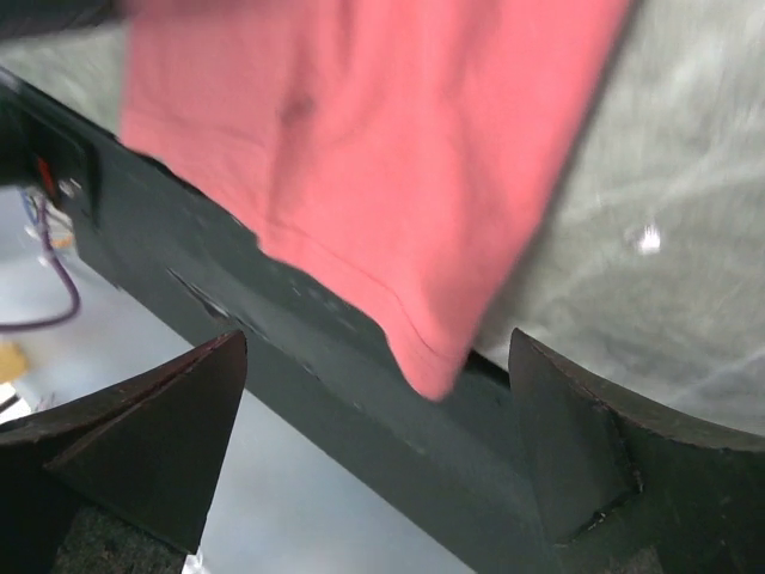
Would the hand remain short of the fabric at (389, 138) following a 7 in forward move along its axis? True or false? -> False
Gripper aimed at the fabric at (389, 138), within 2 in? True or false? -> True
